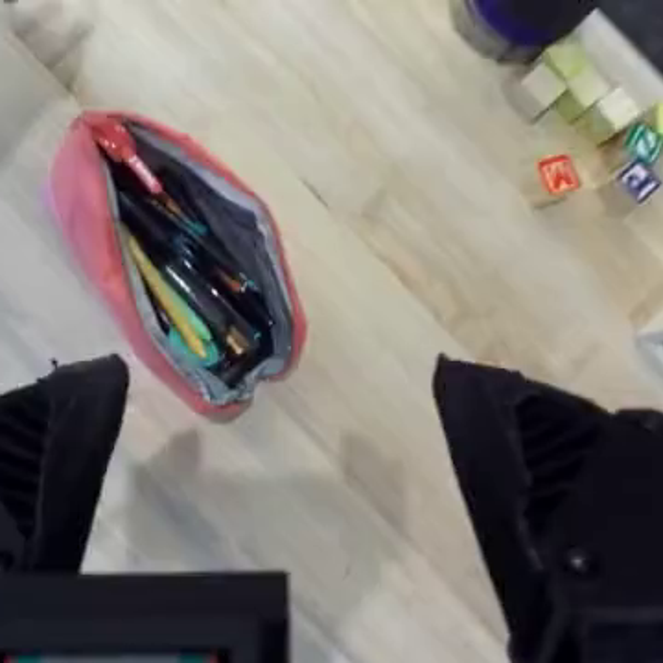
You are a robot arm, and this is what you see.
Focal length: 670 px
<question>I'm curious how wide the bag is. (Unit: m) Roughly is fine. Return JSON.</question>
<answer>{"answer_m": 0.11}</answer>
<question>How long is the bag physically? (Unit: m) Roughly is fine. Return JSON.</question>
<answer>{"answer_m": 0.20}</answer>
